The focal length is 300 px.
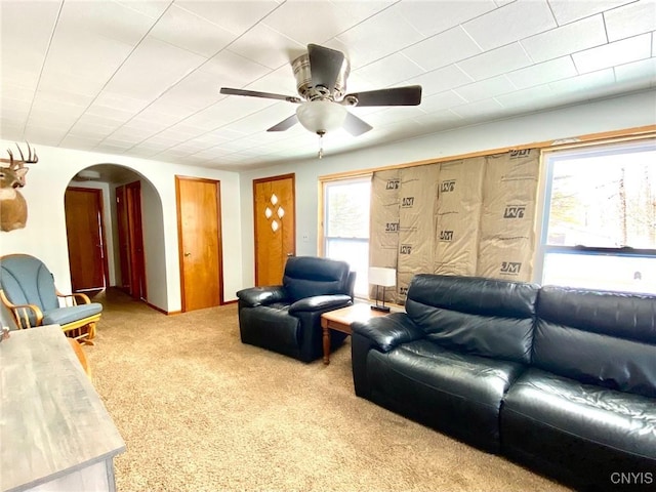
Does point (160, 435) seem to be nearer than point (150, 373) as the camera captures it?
Yes

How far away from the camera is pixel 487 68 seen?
184 cm

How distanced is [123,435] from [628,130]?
4082 mm

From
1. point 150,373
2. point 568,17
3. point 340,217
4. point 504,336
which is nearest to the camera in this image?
point 568,17

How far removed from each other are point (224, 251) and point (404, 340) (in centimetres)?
383

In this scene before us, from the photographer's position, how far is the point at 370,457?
181 centimetres

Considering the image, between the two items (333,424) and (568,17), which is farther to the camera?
(333,424)

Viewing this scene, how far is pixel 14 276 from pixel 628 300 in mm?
5363

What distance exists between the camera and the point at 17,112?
8.20 ft

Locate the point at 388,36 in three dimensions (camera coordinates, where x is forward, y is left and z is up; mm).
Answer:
(1532, -309, 1062)

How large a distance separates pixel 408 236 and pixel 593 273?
1.59 meters

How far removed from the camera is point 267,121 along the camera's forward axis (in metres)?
2.73

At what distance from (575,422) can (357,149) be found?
320 cm

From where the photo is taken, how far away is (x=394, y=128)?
9.76ft

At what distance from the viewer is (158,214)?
466 cm

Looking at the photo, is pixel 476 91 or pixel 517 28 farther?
pixel 476 91

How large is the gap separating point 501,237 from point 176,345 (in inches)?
143

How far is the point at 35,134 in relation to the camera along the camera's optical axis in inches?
122

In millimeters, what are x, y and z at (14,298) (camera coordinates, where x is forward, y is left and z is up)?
(3076, 3185, -537)

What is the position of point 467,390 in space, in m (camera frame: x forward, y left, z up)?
(1.86, -0.86, -0.88)

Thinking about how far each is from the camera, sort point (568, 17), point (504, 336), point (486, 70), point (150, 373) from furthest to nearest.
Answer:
point (150, 373), point (504, 336), point (486, 70), point (568, 17)

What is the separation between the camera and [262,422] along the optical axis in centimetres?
212

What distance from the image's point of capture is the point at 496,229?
9.09ft
